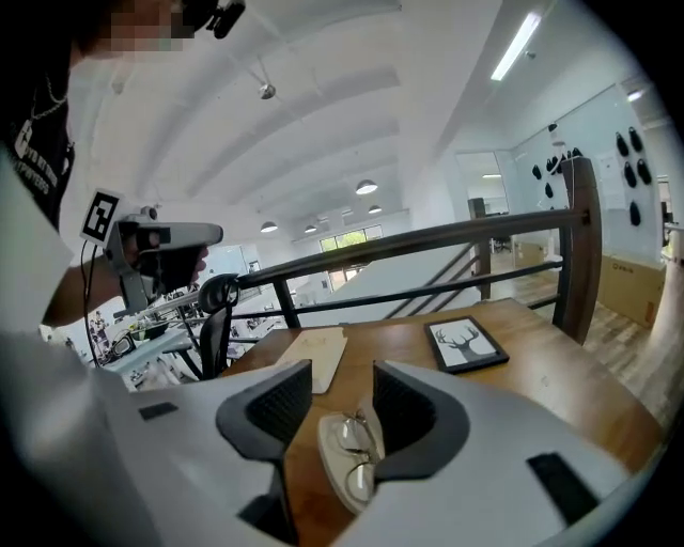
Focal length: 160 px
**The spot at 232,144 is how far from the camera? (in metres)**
Approx. 2.251 metres

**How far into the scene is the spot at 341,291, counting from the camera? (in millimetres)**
Approx. 2213 millimetres

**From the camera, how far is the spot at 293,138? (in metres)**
Approx. 2.643 metres

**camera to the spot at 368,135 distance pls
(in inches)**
Approx. 116.2 inches

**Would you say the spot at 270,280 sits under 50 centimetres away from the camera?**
No

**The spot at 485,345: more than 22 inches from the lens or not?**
No

